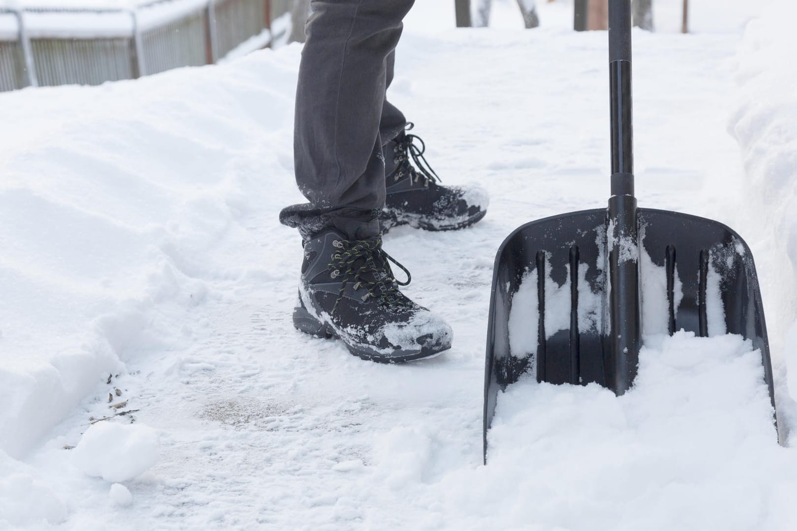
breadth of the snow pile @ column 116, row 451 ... 12 cm
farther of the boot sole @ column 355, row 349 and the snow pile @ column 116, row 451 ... The boot sole
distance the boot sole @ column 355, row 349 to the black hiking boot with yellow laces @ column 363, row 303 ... 9 cm
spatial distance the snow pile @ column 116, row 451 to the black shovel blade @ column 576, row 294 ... 71 cm
